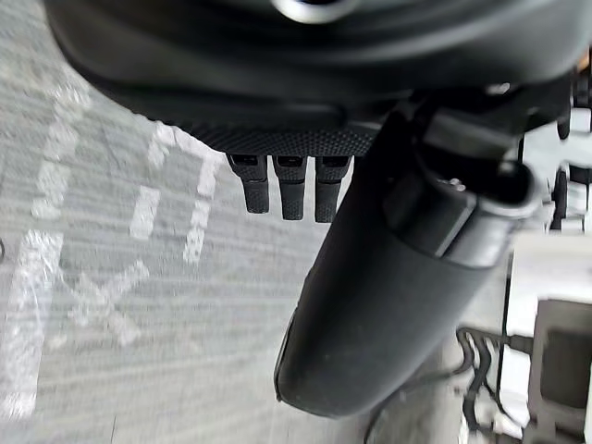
Point (20, 356) appears at a camera distance of forty-six centimetres.
Out of point (280, 376) and point (415, 198), the one further from the camera is point (280, 376).
The distance from the camera to point (161, 340) is sixty-three centimetres.
From where the picture was taken, point (88, 123) is about fifty-one centimetres away.
Of point (445, 188) and point (372, 137), the camera is closer to point (445, 188).
The vector from point (20, 356) to point (445, 188) has a length of seventy centimetres.
